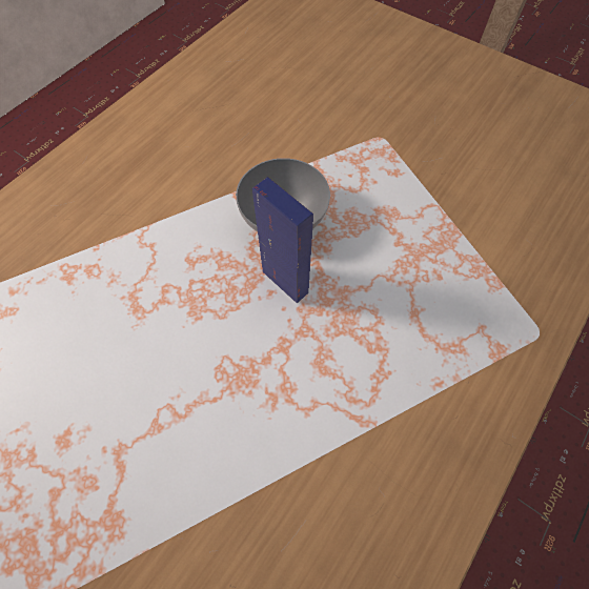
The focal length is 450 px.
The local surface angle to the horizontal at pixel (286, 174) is 62°.
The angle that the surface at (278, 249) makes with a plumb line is 0°.
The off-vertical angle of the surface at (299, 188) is 42°.
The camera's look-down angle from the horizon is 63°.
